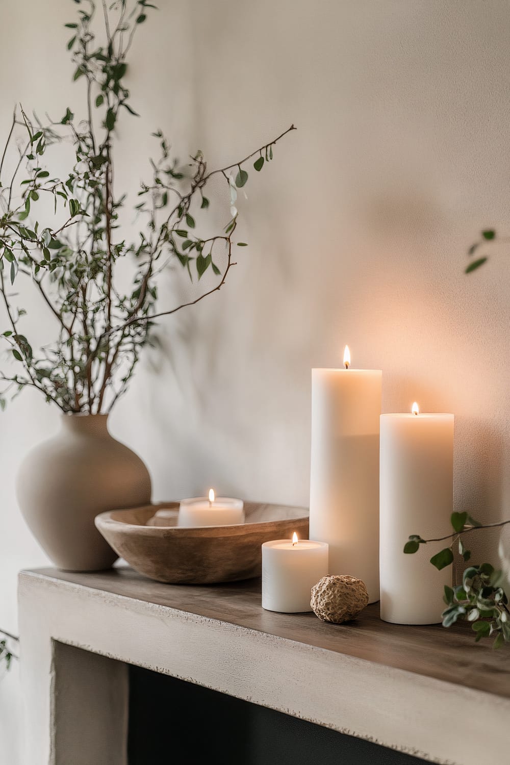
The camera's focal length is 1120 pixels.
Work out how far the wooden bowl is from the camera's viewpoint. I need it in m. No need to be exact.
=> 1.3 m.
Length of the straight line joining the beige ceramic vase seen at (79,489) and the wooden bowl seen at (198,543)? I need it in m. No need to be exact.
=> 0.2 m.
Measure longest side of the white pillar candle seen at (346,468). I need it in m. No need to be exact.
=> 0.3 m.
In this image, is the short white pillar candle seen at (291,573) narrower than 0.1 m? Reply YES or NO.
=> YES.
